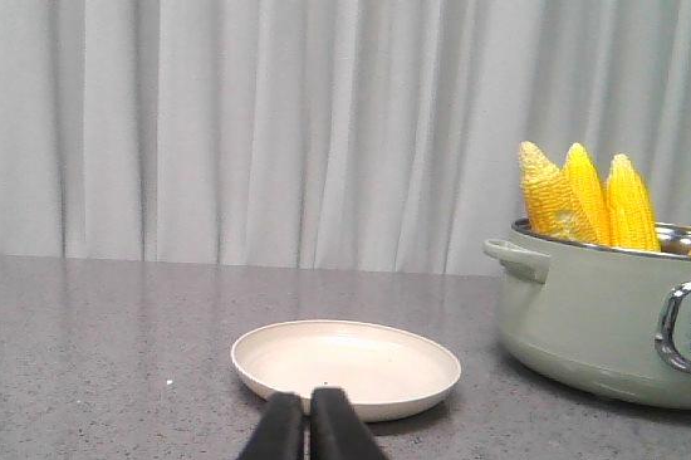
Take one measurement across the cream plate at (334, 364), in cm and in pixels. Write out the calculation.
Actual size ≈ 19.1 cm
Edges: (234, 342), (451, 390)
Size in the image = √((451 − 234)² + (390 − 342)²) = 222 px
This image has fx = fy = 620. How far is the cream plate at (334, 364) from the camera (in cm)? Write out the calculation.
Distance from the camera = focal length × actual size / size in the image = 620 × 19.1 / 222 = 53.3 cm
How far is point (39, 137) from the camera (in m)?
0.94
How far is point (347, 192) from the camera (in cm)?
96.8
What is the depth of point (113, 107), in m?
0.93
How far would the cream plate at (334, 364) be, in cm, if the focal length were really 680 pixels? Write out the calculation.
Distance from the camera = focal length × actual size / size in the image = 680 × 19.1 / 222 = 58.5 cm
